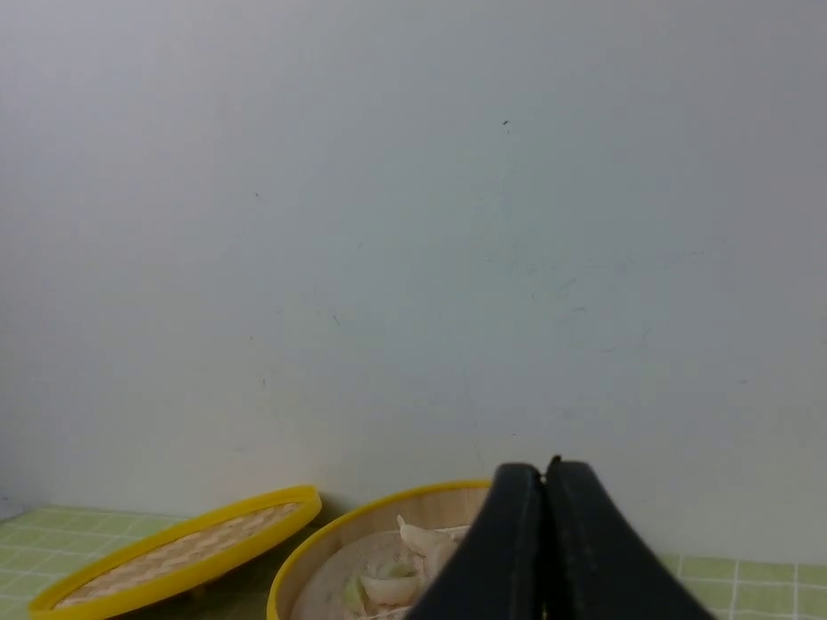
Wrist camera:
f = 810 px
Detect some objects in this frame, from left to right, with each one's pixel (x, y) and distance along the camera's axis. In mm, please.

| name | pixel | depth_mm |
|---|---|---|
| yellow rimmed tray | [183, 557] | 830 |
| round woven basket | [456, 504] | 763 |

